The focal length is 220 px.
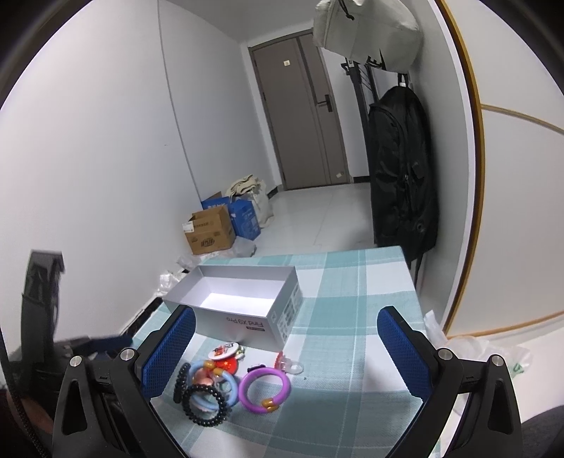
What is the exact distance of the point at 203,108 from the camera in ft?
4.61

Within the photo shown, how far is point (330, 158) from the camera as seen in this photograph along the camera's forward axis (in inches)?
93.47

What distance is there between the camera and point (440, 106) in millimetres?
276

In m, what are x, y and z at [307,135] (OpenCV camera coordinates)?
(0.230, -1.277, 2.312)

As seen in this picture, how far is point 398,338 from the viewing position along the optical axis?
79mm

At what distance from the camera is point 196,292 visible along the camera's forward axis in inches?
13.53

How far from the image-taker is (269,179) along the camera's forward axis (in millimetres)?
2546

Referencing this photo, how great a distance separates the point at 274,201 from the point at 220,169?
33.54 inches

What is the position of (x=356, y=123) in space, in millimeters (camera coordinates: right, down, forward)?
(771, -1342, 2060)

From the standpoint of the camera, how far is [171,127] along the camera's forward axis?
3.693 feet

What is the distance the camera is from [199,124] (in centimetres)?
138.1

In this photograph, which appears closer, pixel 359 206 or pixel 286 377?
pixel 286 377

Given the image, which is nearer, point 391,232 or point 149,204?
point 391,232

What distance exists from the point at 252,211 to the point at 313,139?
1.36m

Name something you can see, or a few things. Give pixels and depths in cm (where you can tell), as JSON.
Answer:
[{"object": "bracelets", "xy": [212, 388]}, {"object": "box", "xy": [232, 302], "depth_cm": 34.0}]

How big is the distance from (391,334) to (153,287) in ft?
4.11

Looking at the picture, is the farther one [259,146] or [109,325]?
[259,146]

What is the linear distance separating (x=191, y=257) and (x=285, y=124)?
1937 millimetres
